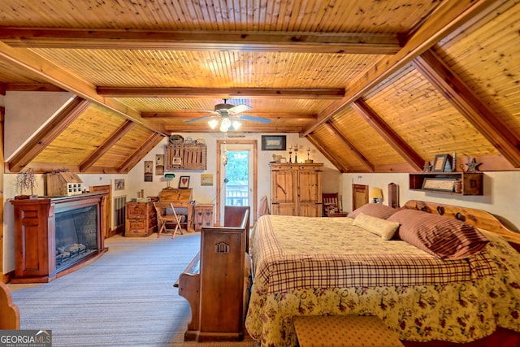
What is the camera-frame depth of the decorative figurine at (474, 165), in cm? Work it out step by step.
Edge pixels: (465, 163), (482, 163)
True span across the view ≈ 17.5 cm
Span in pixels = 482 - 465 = 17 px
Focal length ≈ 250 px
Distance from the camera = focal length * true span / span in pixels = 250 * 17.5 / 17 = 257.4 cm
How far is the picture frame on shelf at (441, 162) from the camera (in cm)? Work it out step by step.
Edge pixels: (432, 164), (452, 164)
True span across the view ≈ 23.3 cm
Span in pixels = 452 - 432 = 20 px
Distance from the camera = focal length * true span / span in pixels = 250 * 23.3 / 20 = 291.2 cm
